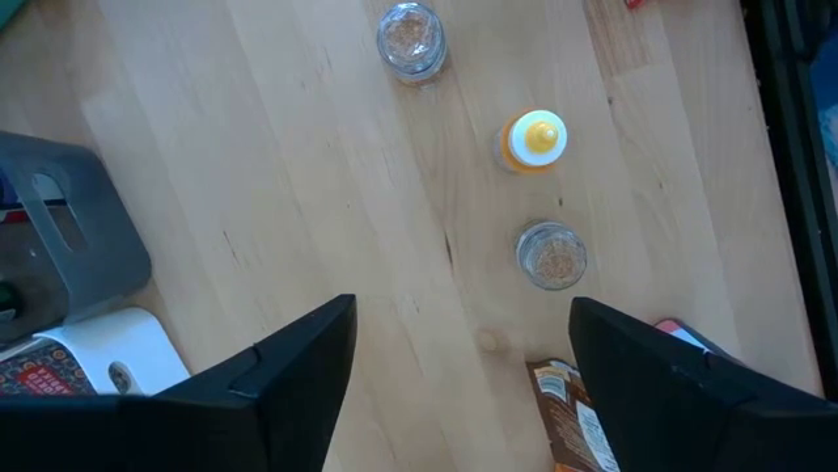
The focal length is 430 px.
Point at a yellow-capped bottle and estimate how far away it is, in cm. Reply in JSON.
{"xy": [530, 139], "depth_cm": 20.5}
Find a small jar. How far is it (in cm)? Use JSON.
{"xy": [411, 37], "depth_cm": 24.4}
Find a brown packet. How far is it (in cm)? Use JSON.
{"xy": [580, 447], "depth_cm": 23.4}
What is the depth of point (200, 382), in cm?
6.3
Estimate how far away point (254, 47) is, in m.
0.308
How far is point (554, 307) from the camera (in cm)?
31.9
